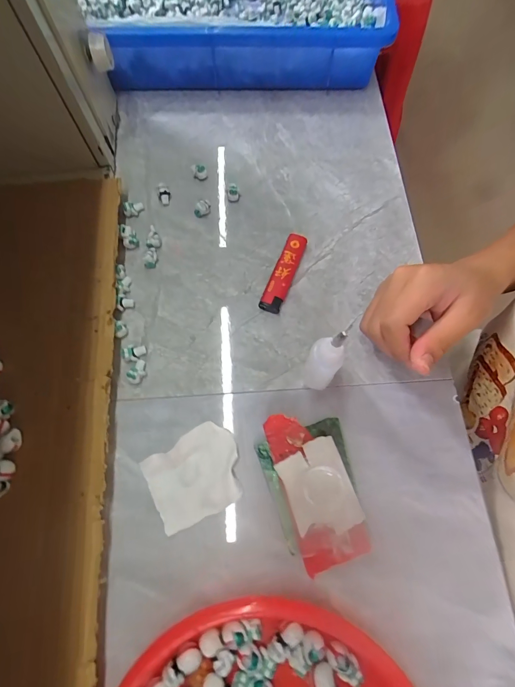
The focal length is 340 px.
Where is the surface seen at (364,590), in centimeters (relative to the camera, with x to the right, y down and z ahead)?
(7.3, 16.8, 22.8)

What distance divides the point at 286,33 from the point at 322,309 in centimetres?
27.4

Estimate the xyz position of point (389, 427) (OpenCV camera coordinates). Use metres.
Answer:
(0.104, 0.066, 0.263)

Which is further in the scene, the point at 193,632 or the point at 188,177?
the point at 188,177

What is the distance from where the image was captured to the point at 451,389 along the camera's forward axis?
0.27m

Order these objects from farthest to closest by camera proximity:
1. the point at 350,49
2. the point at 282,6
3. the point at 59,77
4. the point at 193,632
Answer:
1. the point at 282,6
2. the point at 350,49
3. the point at 59,77
4. the point at 193,632

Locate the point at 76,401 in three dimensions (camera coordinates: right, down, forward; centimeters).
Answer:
(-13.9, 4.5, 25.7)

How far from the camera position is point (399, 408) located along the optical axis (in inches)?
10.58

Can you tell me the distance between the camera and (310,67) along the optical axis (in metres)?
0.36

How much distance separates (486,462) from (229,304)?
26.8cm

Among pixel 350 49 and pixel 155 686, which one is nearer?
pixel 155 686

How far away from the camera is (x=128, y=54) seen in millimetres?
346

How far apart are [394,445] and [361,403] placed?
0.129 feet

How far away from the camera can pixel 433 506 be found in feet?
0.80

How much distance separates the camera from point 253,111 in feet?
1.22

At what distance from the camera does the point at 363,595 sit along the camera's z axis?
228 millimetres

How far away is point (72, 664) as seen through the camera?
211 mm

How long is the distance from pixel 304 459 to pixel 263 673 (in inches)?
4.95

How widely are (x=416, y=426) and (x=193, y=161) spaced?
32.9 centimetres

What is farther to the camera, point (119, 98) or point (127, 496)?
point (119, 98)

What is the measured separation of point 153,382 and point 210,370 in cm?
4.7

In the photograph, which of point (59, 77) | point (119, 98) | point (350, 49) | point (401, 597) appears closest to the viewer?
point (401, 597)

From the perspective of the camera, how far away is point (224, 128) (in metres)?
0.36
